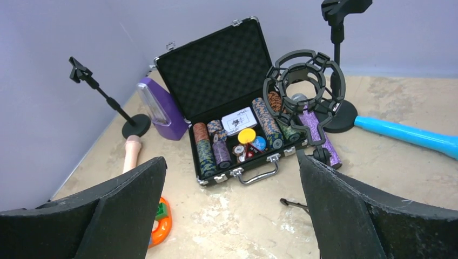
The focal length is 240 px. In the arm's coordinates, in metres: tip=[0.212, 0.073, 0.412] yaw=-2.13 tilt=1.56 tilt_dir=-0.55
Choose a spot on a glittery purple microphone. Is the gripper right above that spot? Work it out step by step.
Glittery purple microphone: at (309, 120)
Spot straight below the gripper: below the image
Offset right in the image ~ 0.065 m
Offset up in the image ~ 0.114 m
Image right, in the arm's axes = (cos(yaw), sin(yaw)) = (cos(-2.13), sin(-2.13)) = (-0.531, -0.848)
Image up, in the arm's axes = (-sin(yaw), cos(yaw)) = (0.848, -0.531)
Move = offset right * image right + offset up * image up = 0.065 * (-0.531, -0.848) + 0.114 * (0.848, -0.531) = (0.062, -0.116) m
New position = tip + move = (0.212, 0.073) + (0.062, -0.116) = (0.274, -0.043) m
Distance to move = sqrt(0.062**2 + (-0.116)**2) = 0.132 m
Lined up (within 0.02 m)? 0.132 >= 0.02, so no
